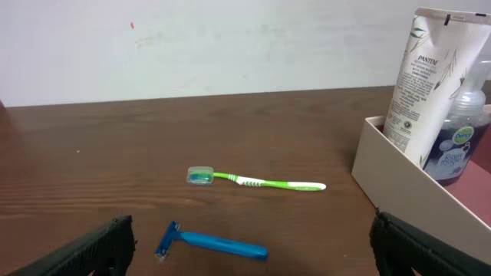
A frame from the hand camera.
Does a leftward nudge carry the tube toward the centre or away from the centre of the image? Answer: Toward the centre.
If the tube were dragged vertically to the bottom of the photo, would the bottom-left quarter contain it? Answer: No.
If the photo is rotated 90 degrees clockwise, which ends up farther right: the tube or the bottle at pixel (466, 123)? Answer: The tube.
A gripper heading camera-left to come level with the bottle at pixel (466, 123) halts here. Which error is this, stopped short or overshot? Answer: Overshot.
